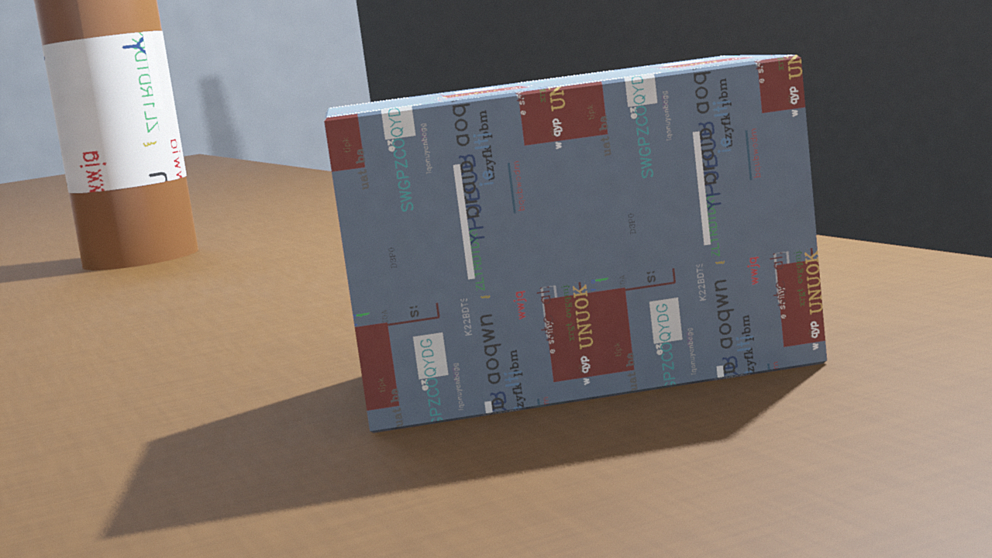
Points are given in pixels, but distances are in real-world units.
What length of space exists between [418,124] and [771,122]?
0.085 meters

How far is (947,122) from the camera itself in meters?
0.773

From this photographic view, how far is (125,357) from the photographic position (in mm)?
460

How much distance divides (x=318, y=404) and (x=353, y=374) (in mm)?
30

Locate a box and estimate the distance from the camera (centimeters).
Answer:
(578, 237), 32.6 centimeters

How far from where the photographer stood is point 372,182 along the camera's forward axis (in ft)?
1.045

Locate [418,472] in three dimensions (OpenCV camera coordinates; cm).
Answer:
(-1.7, 4.2, 29.4)

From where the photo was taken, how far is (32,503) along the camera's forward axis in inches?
12.11

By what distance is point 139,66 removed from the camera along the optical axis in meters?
0.680

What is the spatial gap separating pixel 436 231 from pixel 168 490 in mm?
85

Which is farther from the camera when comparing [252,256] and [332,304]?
[252,256]

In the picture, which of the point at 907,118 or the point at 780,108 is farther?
the point at 907,118

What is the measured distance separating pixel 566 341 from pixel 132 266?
16.19 inches

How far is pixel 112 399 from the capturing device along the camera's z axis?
40.0cm

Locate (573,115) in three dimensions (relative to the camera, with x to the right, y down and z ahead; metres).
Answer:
(0.018, -0.039, 0.321)

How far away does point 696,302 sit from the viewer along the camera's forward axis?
0.332 m

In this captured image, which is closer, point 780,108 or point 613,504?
point 613,504

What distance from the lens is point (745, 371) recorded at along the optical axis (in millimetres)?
336
